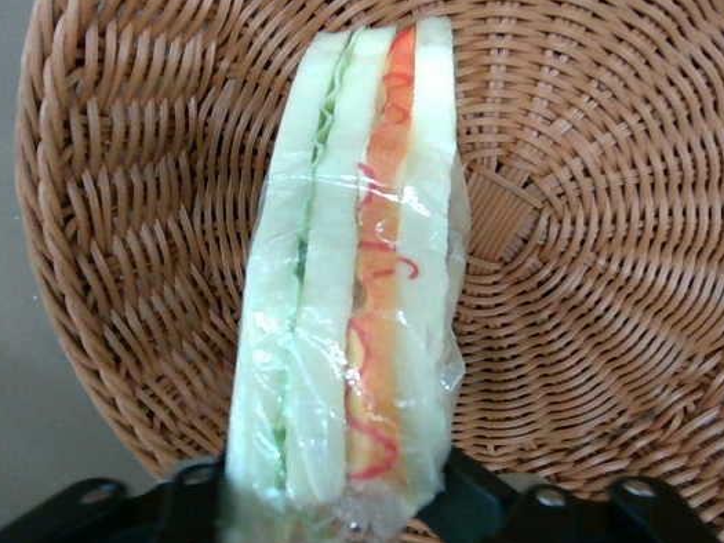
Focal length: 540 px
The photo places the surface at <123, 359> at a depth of 19 centimeters.
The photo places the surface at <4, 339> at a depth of 24 centimeters.
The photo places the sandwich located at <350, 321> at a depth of 11 centimeters.
